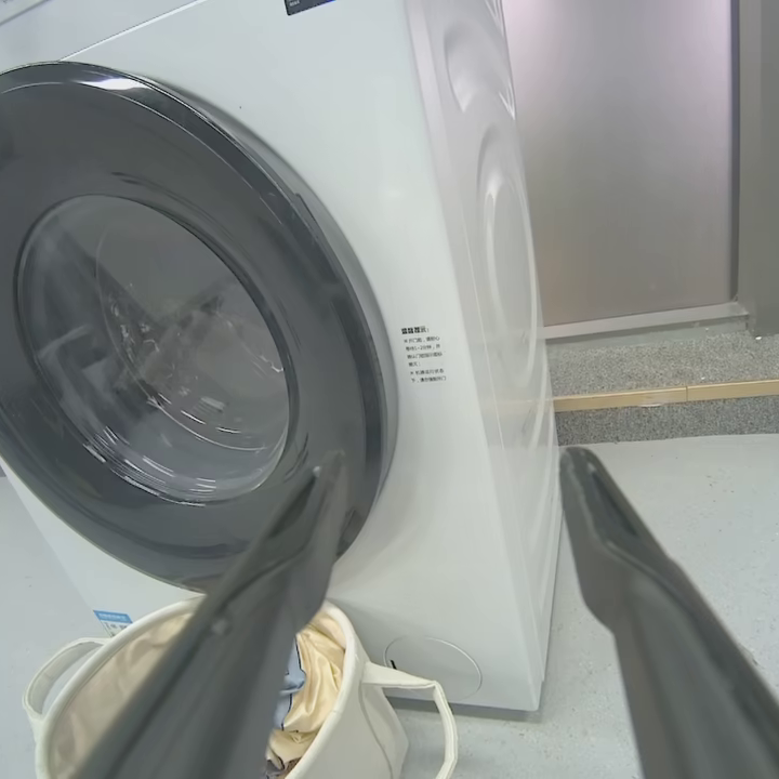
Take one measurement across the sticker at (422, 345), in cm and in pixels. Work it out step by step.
True span ≈ 4.8 cm
Edges: (419, 325), (429, 382)
Span in pixels = sqrt((429 - 419)^2 + (382 - 325)^2) = 58 px
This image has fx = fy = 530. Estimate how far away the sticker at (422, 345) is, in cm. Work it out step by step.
Depth = focal length * true span / span in pixels = 530 * 4.8 / 58 = 43.9 cm
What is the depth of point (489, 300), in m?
0.497
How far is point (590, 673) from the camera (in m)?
0.669
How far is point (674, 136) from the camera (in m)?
1.162
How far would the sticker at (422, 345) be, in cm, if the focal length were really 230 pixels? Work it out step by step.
Depth = focal length * true span / span in pixels = 230 * 4.8 / 58 = 19.0 cm
